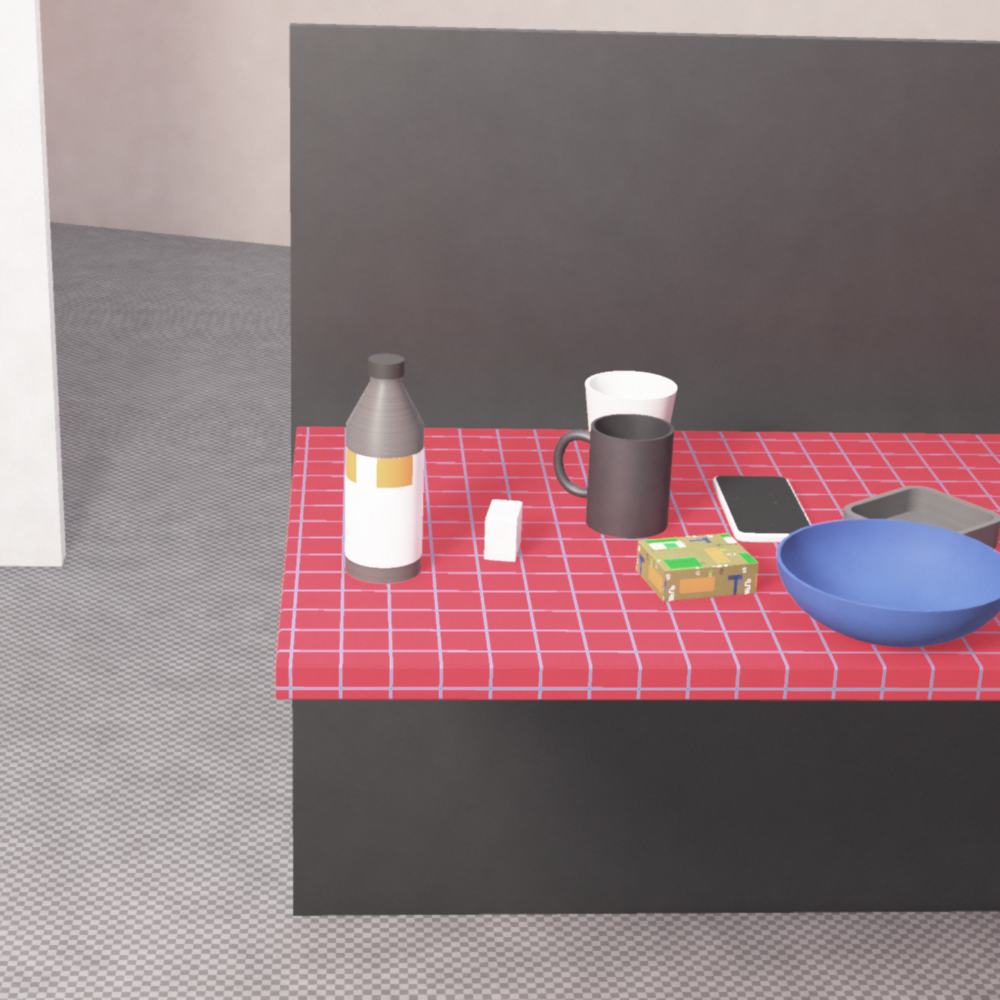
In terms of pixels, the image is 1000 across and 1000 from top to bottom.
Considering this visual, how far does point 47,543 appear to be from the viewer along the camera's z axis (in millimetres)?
3331

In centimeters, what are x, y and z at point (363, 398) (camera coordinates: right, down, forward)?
(-11.2, -8.4, 166.4)

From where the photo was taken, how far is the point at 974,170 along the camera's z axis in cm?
213.1

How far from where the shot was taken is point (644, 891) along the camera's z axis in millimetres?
2430

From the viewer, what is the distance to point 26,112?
3.074m

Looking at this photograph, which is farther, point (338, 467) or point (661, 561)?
point (338, 467)

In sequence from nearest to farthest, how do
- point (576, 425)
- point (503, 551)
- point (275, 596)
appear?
point (503, 551) → point (576, 425) → point (275, 596)

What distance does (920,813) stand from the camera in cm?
241.4

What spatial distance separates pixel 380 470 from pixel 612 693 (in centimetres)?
27.0

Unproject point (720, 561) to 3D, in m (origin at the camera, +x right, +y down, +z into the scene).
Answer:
(0.185, 0.052, 1.693)

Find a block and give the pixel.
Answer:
[503, 530]

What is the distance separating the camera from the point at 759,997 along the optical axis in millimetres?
2289

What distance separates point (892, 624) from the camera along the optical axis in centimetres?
155.6

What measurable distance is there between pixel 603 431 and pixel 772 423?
17.12 inches

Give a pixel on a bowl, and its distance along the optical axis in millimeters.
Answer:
[891, 580], 1711 millimeters

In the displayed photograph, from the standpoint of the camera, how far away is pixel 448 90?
2.065 metres

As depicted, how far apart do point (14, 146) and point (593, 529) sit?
161.6 centimetres

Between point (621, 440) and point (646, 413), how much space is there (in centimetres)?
8.8

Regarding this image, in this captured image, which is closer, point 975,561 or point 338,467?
point 975,561
